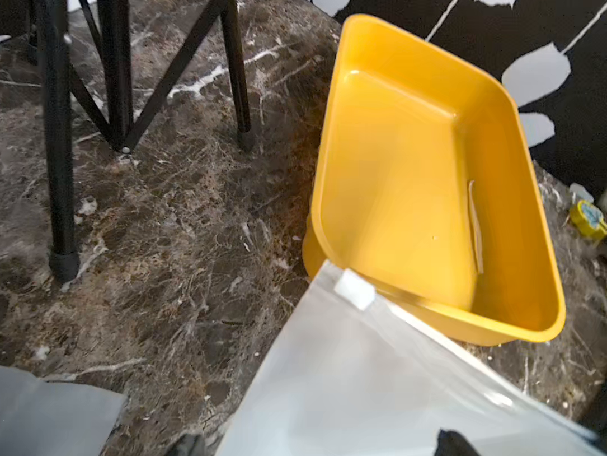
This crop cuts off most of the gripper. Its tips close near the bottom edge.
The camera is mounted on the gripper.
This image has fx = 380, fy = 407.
**Question:** Work out how far left or right the yellow bin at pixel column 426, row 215 is from the claw.
A) 13 cm right
B) 13 cm left
**Answer:** A

**Question:** What's the approach distance from the fingertips to the yellow bin?
A) 34 cm
B) 71 cm
C) 147 cm
**Answer:** A

